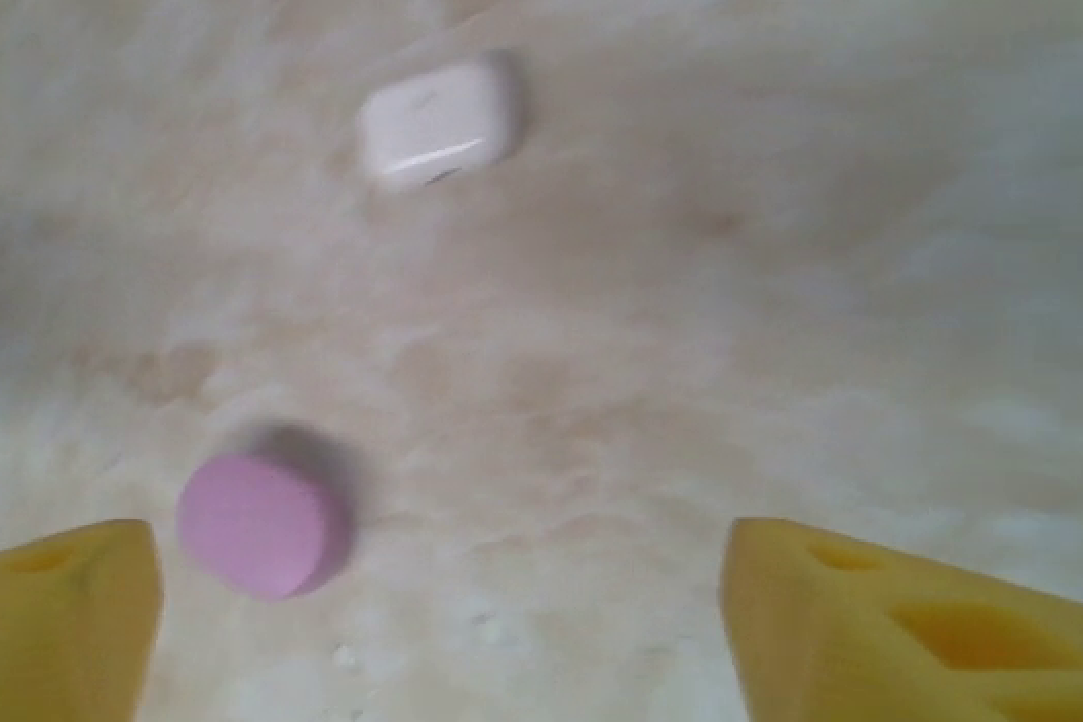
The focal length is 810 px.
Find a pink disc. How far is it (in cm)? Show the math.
Pixel: (265, 528)
Edges: (188, 486), (337, 571)
Size in the image = √((337 - 188)² + (571 - 486)²) = 172 px
Physical size ≈ 6.2 cm
Depth = focal length × physical size / size in the image = 810 × 6.2 / 172 = 29.2 cm
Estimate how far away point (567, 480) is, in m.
0.26
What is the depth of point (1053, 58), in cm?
25.1
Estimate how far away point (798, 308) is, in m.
0.25
